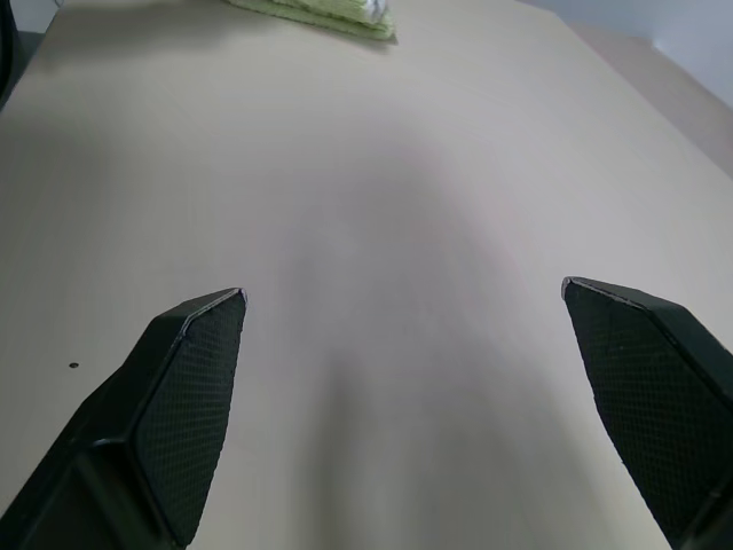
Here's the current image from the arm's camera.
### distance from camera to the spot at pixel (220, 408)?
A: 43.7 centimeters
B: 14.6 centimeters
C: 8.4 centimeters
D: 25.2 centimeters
C

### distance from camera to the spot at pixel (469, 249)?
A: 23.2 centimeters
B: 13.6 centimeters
A

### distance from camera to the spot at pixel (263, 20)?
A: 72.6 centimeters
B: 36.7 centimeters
B

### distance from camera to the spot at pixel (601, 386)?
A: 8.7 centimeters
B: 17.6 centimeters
A

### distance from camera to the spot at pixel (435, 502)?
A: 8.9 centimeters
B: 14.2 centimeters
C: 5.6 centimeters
B

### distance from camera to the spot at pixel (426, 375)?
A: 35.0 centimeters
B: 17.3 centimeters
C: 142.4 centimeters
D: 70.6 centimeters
B

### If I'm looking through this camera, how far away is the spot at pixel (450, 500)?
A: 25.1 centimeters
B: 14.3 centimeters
B

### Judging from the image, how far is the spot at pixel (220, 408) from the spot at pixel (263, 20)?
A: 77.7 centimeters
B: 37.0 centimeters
B

